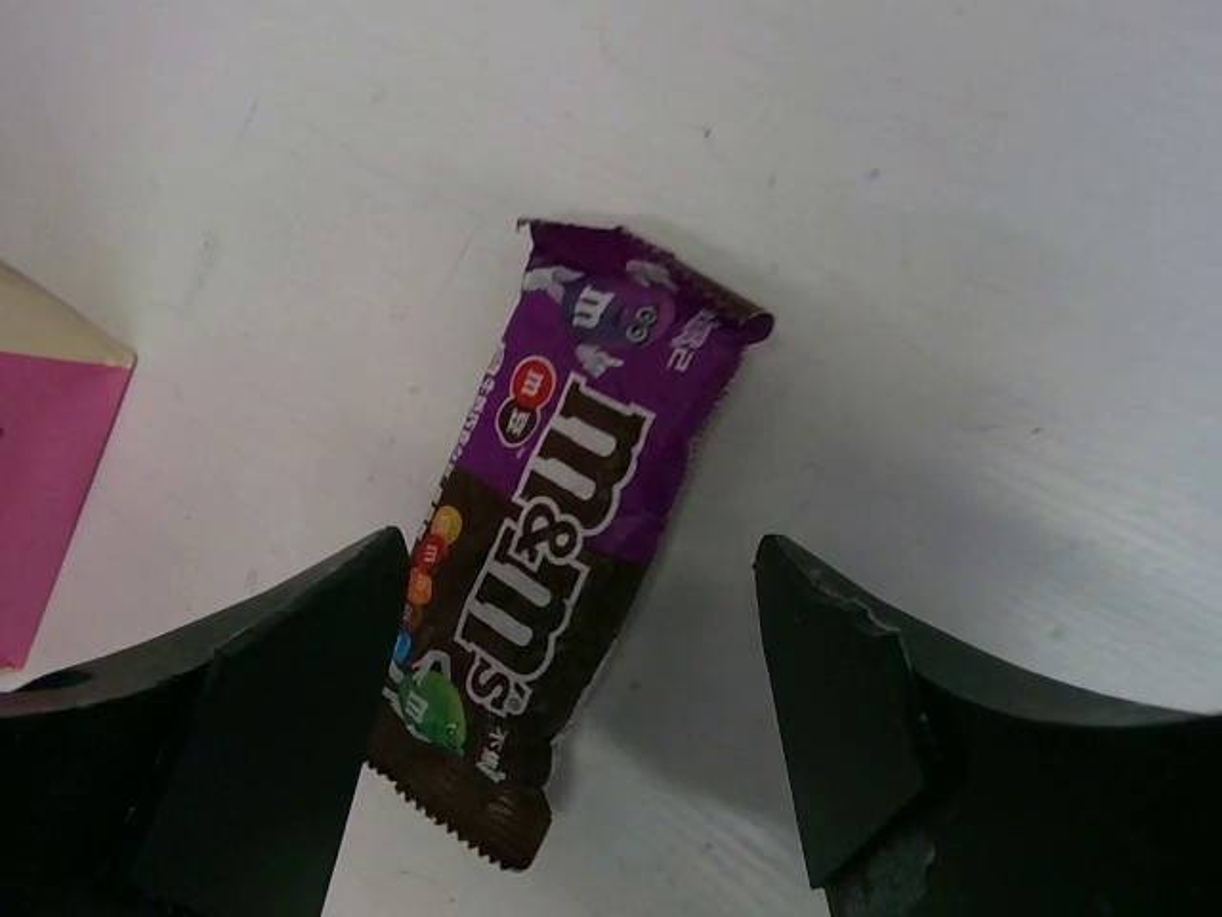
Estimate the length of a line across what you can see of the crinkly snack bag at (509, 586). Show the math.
Physical span ≈ 13.0 cm
Opposite edges: (413, 802), (660, 251)
Span in pixels = √((660 − 413)² + (802 − 251)²) = 604 px
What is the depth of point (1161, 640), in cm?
12.8
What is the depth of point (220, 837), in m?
0.080
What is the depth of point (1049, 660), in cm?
13.4
